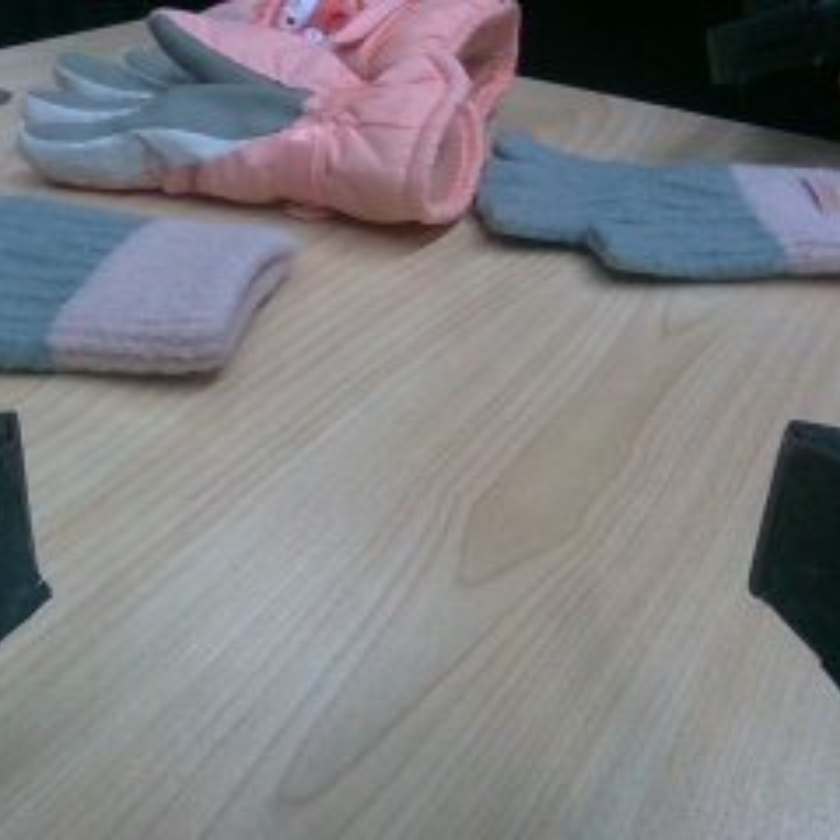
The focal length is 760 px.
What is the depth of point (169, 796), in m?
0.126
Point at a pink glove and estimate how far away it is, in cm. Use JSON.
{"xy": [334, 141], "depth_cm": 27.6}
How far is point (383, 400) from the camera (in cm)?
21.1
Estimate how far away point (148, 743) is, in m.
0.133
